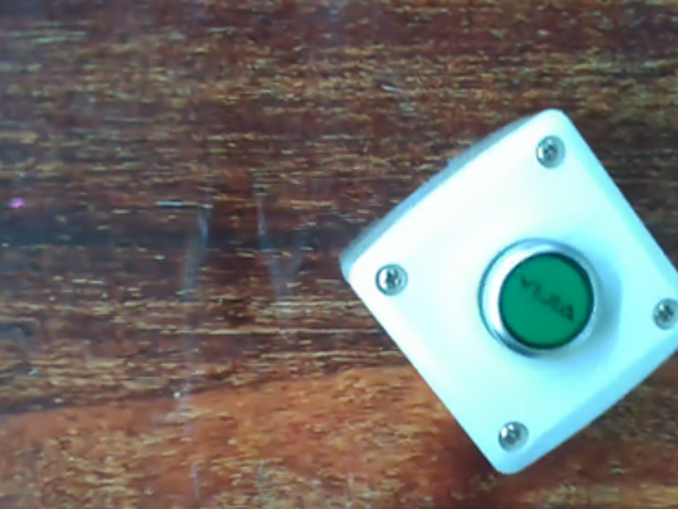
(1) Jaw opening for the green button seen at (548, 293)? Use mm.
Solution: 23 millimeters or so.
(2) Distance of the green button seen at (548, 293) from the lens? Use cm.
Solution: About 20.1 centimeters.
